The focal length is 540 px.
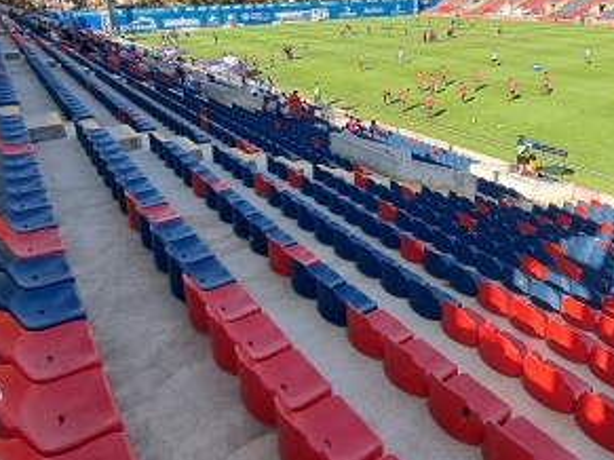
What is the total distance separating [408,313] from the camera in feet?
23.7

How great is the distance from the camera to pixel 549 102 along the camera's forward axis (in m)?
24.9

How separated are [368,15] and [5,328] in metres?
77.1

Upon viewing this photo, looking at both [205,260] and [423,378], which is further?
[205,260]

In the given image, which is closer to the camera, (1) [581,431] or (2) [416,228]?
(1) [581,431]

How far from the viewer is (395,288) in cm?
759

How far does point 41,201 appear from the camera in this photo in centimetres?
823

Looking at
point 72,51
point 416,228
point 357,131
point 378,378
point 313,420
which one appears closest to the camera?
point 313,420

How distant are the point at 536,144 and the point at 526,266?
11349 millimetres

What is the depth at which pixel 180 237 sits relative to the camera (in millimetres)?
7504

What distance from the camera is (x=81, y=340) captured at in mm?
5272

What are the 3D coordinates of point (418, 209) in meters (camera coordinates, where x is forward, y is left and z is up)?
(11.74, -2.48, 0.44)

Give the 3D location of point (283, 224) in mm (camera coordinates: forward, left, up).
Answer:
(10041, 325, 143)

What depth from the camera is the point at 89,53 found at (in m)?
33.5

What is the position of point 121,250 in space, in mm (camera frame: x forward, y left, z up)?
(8396, 2441, -194)

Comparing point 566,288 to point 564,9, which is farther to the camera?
point 564,9

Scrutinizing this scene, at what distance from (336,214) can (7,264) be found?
6045 millimetres

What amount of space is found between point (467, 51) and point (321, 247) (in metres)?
37.3

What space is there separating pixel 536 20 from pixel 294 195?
210 feet

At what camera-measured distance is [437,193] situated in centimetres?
1552

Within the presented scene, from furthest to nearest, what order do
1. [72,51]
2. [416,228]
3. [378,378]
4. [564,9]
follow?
[564,9]
[72,51]
[416,228]
[378,378]

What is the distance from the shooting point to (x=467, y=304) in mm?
7863

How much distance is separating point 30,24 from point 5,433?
5431 cm
